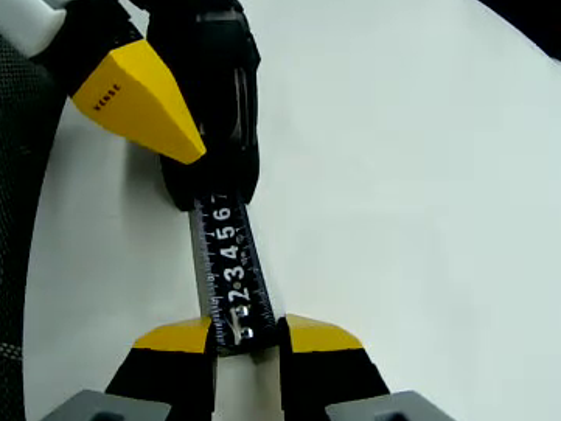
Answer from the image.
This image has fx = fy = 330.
does the spot at (454, 263) sit closer to the lens than the spot at (114, 107) does
Answer yes or no.
Answer:
no
does the spot at (345, 194) sit closer to the lens than the spot at (243, 333) does
Answer yes or no.
Answer:
no
what is distance of the spot at (456, 348) to the camera
Reply in plain English.
Answer:
I'd estimate 5.2 inches.
10 inches: is the spot at (247, 146) farther than that from the camera? Answer yes or no.
Answer:
no
What's the camera depth reading for the spot at (27, 382)? Reply in plain English.
Answer:
4.0 inches or so.
